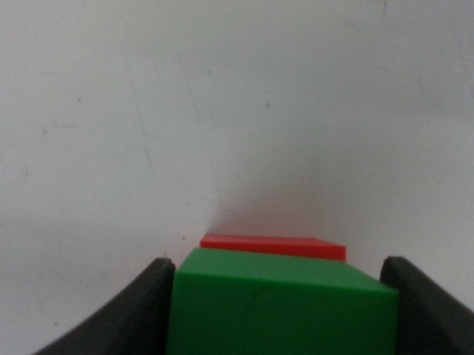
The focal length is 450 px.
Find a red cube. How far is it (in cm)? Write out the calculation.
Location: (274, 245)
Edge pixels: (203, 237), (345, 251)
Span in pixels = √((345 − 203)² + (251 − 237)²) = 143 px
Real span ≈ 6.3 cm
Depth = focal length × real span / span in pixels = 450 × 6.3 / 143 = 19.8 cm
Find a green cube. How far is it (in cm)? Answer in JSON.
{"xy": [278, 306], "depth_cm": 10.2}
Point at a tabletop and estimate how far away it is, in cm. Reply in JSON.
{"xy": [147, 128], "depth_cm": 19.7}
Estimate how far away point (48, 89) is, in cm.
19.4
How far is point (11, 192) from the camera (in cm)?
19.1
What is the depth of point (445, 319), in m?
0.09
